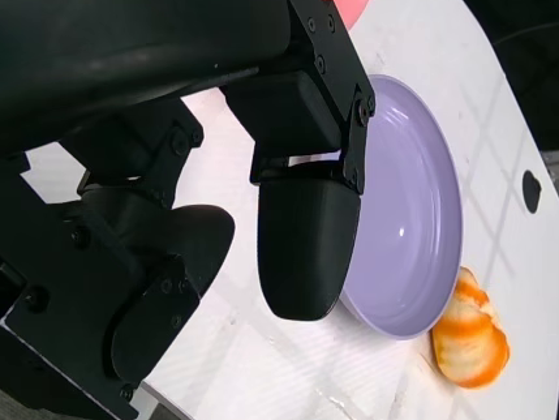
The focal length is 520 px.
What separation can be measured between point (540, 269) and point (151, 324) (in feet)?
2.233

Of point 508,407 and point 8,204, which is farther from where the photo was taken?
point 508,407

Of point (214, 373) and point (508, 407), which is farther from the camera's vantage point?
point (508, 407)

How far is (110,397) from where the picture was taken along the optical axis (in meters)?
0.092

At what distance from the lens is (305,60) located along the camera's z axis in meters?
0.118

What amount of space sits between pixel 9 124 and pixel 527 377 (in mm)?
668

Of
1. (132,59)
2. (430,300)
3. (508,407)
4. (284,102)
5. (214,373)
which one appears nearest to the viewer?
(132,59)

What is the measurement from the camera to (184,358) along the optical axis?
0.902 ft

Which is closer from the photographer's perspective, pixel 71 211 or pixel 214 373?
pixel 71 211

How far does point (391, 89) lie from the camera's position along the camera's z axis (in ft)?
1.377

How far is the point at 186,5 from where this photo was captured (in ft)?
0.255

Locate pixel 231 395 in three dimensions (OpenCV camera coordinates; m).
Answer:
(-0.027, 0.104, 0.295)

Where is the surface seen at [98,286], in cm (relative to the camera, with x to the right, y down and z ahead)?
(-3.1, 1.3, 9.1)

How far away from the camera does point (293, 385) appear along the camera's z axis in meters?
0.331

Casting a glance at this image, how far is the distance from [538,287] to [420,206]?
12.59 inches

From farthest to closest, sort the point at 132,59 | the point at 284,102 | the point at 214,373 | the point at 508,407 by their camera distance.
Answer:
the point at 508,407 → the point at 214,373 → the point at 284,102 → the point at 132,59

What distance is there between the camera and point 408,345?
1.404 feet

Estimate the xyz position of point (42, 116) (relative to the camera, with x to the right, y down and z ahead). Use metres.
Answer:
(-0.029, -0.011, 0.064)

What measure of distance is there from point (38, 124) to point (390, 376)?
388 mm

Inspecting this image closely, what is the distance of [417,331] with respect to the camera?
379 mm

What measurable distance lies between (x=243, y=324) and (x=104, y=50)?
0.253 metres

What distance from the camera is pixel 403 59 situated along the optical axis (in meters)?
0.467

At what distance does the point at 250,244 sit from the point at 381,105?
0.593 ft
